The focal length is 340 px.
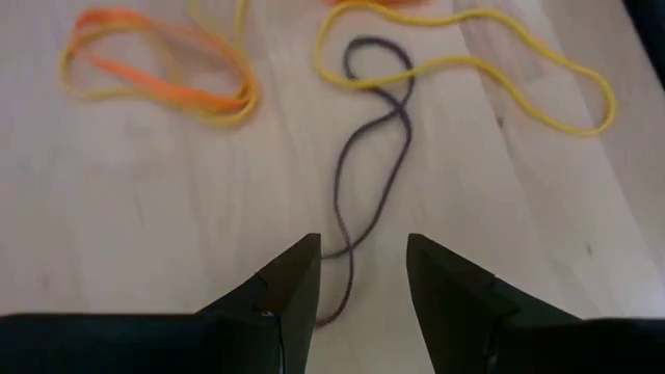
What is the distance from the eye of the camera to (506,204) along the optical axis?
0.488 ft

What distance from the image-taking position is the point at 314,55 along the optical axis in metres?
0.15

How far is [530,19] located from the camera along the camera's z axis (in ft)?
0.54

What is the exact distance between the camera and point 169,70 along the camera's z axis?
14.7cm

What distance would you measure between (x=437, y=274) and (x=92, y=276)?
13.1 centimetres

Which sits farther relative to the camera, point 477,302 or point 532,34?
point 532,34

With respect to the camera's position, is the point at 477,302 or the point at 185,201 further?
the point at 185,201

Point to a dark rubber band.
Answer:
(370,178)

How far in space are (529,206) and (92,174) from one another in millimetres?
188

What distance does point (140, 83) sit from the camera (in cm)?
14.5

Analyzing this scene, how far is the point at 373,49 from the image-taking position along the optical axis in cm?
15.6

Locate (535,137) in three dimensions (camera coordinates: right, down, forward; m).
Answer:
(0.093, -0.025, 0.155)

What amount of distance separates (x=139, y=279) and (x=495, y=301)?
0.13 metres

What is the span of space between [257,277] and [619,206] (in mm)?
169

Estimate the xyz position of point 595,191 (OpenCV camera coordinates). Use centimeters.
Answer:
(12.0, 0.0, 15.3)

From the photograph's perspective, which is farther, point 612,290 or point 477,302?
point 612,290

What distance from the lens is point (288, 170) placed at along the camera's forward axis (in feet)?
0.47

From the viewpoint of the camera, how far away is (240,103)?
0.14 metres
